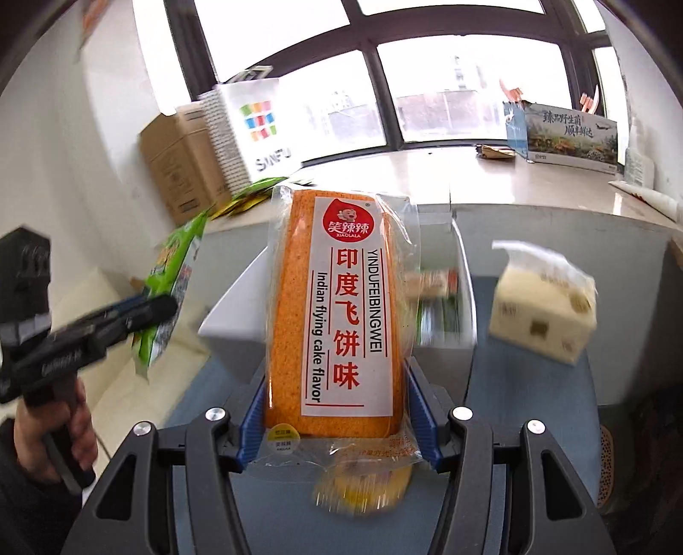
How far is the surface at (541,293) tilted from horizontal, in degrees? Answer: 19
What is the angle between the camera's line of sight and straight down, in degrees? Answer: 57
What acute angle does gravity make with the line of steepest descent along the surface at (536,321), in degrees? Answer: 2
